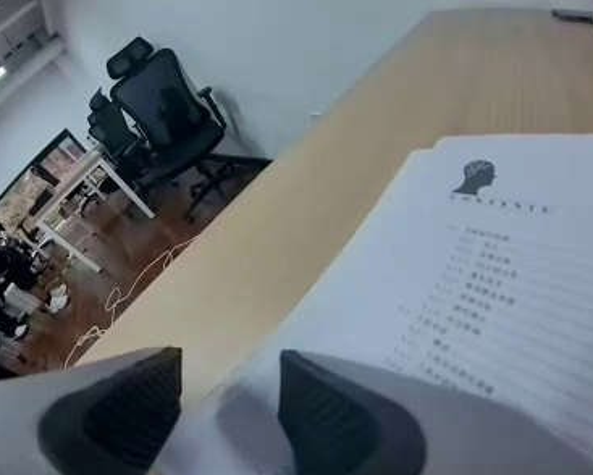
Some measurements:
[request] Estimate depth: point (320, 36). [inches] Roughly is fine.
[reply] About 30 in
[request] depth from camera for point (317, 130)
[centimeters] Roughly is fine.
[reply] About 27 cm
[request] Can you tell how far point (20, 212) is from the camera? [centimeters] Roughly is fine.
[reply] About 238 cm
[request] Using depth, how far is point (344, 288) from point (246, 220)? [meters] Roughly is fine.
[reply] About 0.11 m
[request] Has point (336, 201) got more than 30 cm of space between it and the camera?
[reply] No
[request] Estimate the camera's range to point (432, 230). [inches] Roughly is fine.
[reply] About 5 in
